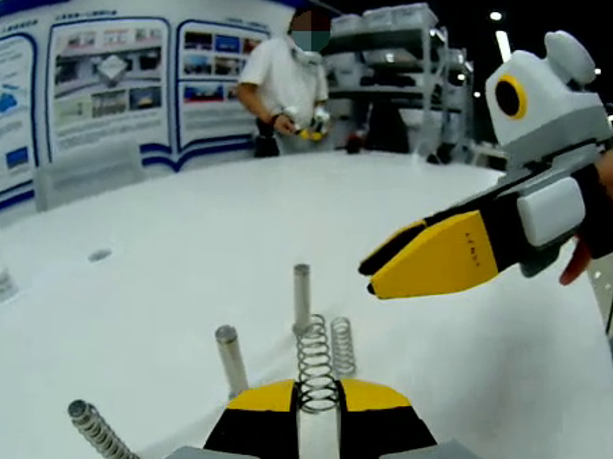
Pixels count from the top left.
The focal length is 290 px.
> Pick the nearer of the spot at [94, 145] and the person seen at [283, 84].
The person seen at [283, 84]
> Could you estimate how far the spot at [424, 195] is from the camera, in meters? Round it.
0.66 m
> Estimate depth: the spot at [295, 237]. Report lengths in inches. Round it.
16 in
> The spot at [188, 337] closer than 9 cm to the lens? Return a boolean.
False
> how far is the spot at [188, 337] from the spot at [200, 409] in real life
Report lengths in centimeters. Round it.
7 cm
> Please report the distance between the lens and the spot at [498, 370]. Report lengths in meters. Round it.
0.16 m
